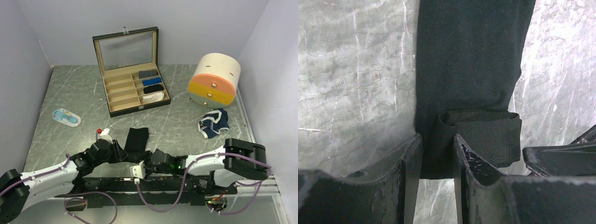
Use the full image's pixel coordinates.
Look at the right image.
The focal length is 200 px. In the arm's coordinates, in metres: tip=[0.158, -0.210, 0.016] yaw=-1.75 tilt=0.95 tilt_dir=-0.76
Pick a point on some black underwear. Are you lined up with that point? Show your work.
Black underwear: pixel (471, 56)
Spot straight below the gripper: (436, 136)
Gap right in the picture ≈ 0.036 m
Gap up in the picture ≈ 0.061 m
Picture right, in the arm's axes = (cos(yaw), sin(yaw)) = (cos(-1.75), sin(-1.75)) = (-0.178, -0.984)
Picture up, in the arm's axes = (-sin(yaw), cos(yaw)) = (0.984, -0.178)
Move = gap right * picture right + gap up * picture up = 0.036 * (-0.178, -0.984) + 0.061 * (0.984, -0.178) = (0.054, -0.046) m
Goal = tip + move = (0.158, -0.210) + (0.054, -0.046) = (0.212, -0.256) m
Distance to move = sqrt(0.054^2 + (-0.046)^2) = 0.071 m
Lined up (within 0.02 m)? 0.071 >= 0.02, so no
